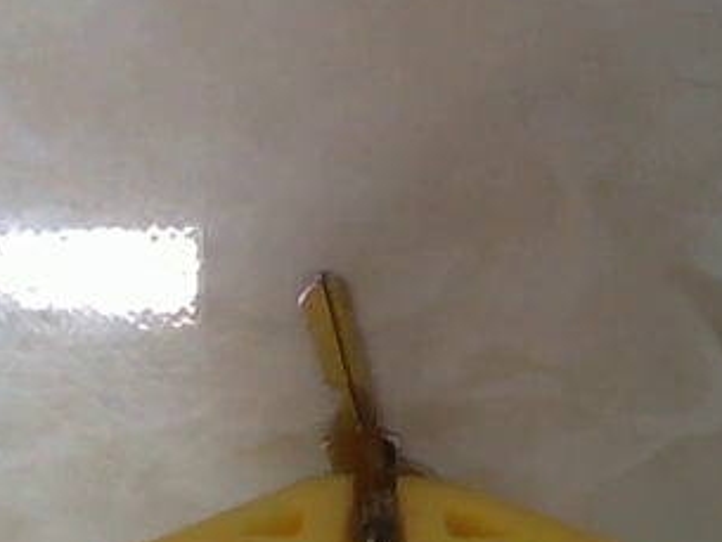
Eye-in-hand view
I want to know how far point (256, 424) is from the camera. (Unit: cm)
9.7cm
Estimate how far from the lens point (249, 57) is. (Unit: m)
0.083m
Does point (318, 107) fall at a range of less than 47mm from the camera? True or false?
false
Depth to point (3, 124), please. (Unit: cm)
8.8cm
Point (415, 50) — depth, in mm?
81mm
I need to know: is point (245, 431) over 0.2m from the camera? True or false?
false
